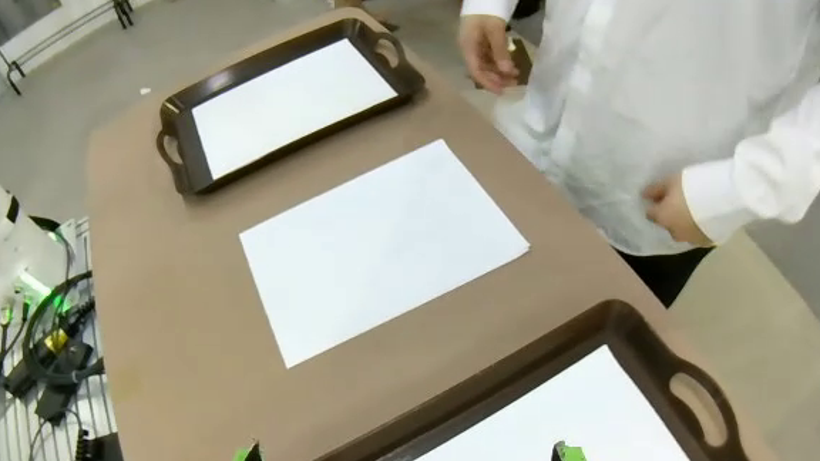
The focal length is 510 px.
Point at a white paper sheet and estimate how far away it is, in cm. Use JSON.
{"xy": [405, 234], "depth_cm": 59.7}
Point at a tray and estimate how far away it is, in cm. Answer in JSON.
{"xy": [180, 145], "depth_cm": 74.4}
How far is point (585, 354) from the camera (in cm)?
48.6
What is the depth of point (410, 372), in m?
0.511
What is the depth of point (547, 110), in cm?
67.1
